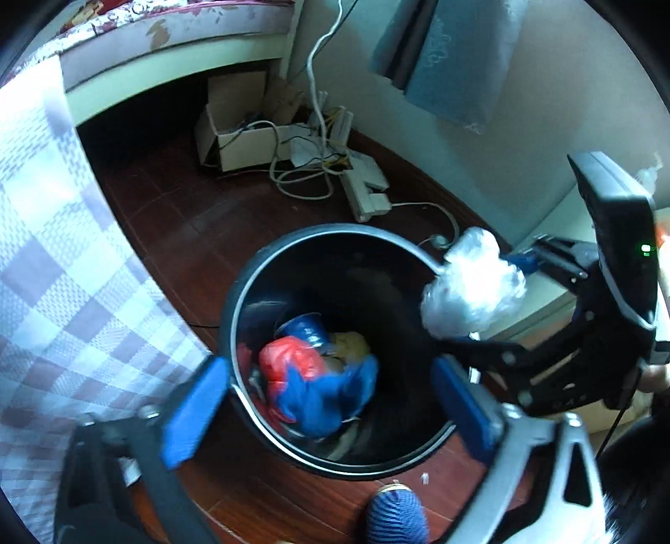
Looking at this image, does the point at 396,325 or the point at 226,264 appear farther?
the point at 226,264

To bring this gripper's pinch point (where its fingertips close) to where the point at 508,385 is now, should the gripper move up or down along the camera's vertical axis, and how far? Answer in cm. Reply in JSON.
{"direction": "down", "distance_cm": 1.8}

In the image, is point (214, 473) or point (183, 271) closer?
point (214, 473)

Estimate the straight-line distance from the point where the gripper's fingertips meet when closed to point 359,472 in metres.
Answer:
0.11

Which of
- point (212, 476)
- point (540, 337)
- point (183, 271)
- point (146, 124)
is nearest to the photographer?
point (212, 476)

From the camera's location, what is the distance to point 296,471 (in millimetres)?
332

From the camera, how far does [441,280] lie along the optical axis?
0.511 feet

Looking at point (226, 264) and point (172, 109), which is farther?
point (172, 109)

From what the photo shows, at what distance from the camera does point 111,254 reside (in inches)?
2.04

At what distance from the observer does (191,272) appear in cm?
46.1

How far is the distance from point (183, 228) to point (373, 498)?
0.66 m

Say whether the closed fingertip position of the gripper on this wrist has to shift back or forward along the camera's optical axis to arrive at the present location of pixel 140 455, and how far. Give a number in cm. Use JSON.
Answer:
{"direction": "back", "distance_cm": 8.4}

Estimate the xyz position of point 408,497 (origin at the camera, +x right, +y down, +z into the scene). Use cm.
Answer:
(13.2, 34.5, 29.4)

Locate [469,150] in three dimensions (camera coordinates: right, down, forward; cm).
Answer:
(37.6, -35.8, 53.4)

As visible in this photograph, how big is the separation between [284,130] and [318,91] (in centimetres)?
24.6

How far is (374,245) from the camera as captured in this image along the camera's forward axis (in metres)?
0.28

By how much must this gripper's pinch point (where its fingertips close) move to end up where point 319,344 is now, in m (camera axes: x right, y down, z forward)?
(-0.011, 0.054, 0.249)

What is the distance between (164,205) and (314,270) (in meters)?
0.48

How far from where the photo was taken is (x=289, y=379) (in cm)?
28.1

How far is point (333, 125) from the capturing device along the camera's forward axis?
0.65 meters

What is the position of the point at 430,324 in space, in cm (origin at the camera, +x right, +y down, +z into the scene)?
(6.6, 2.5, 15.3)

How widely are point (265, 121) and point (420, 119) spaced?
0.42 m

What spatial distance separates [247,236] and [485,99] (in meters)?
0.56

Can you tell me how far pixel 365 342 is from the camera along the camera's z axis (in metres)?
0.42

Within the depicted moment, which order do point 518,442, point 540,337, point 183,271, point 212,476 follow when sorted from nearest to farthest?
point 518,442 → point 212,476 → point 540,337 → point 183,271

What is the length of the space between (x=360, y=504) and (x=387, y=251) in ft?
1.36

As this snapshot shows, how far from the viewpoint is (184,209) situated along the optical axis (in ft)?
1.73
